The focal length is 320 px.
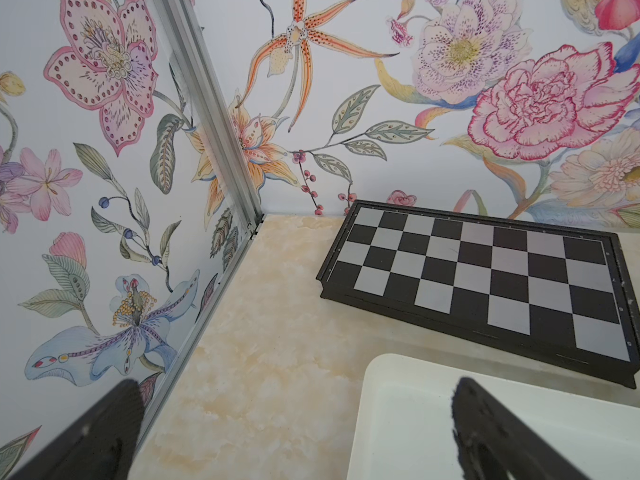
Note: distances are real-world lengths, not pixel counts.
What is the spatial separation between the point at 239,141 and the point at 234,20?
17.3 centimetres

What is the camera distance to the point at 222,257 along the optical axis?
1.840 ft

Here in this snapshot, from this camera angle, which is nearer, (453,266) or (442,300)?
(442,300)

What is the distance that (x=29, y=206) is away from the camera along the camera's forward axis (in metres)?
0.268

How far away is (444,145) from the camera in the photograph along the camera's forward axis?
17.50 inches

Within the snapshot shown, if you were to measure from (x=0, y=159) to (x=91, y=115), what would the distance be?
0.095m

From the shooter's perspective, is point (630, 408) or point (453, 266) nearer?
point (630, 408)

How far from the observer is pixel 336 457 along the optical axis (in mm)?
313

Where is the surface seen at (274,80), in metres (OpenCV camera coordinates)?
(-0.066, -0.215, 0.438)

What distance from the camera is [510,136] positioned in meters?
0.417

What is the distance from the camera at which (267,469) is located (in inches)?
12.33

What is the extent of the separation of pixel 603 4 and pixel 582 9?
0.054 ft

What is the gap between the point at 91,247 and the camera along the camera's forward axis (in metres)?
0.328

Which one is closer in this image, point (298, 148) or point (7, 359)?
point (7, 359)

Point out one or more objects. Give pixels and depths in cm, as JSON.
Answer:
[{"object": "white tray", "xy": [585, 431], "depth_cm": 29.8}, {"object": "chessboard", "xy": [483, 279], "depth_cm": 37.4}]

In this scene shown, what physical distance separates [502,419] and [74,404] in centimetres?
40.8

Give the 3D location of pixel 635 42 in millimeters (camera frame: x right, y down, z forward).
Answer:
(315, -186, 327)

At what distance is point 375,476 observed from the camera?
0.296 m
